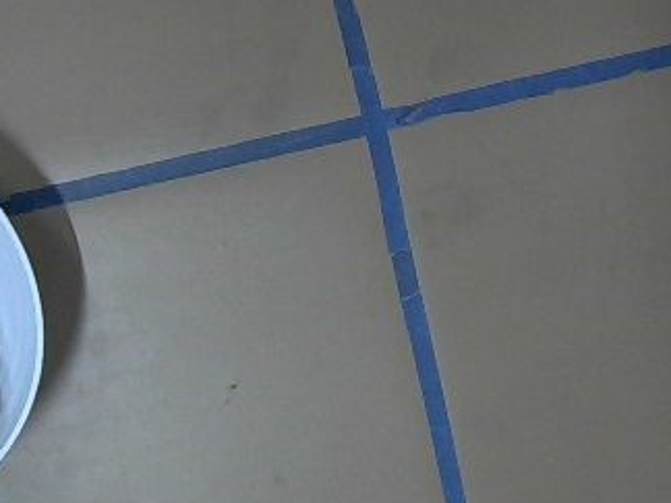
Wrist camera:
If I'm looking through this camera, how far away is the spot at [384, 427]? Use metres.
roughly 0.474 m
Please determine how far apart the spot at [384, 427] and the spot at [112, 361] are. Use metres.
roughly 0.135 m
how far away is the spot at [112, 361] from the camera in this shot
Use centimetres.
roughly 47.0 cm
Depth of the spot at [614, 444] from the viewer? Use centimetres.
roughly 47.3 cm
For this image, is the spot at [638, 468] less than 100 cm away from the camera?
yep
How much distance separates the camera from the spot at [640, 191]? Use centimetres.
roughly 44.7 cm
